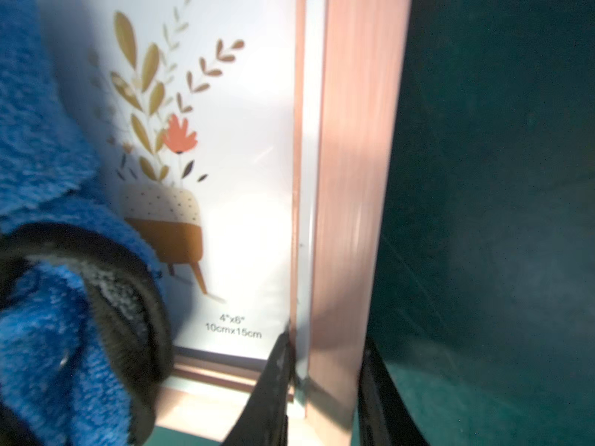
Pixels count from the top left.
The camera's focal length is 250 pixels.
Tell me the distance from the camera to the point at (328, 134). Report lengths in centimeters. -> 6.2 centimetres
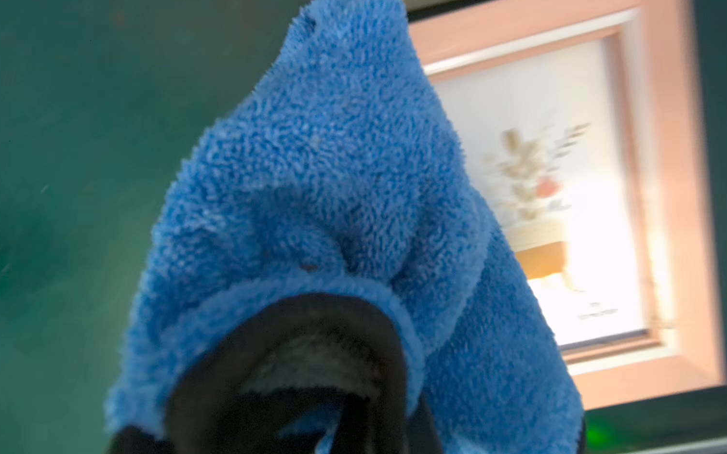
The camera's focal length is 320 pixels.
Tell me the distance from the camera to the point at (68, 431). Report lengths in centimeters. -> 22.2 centimetres
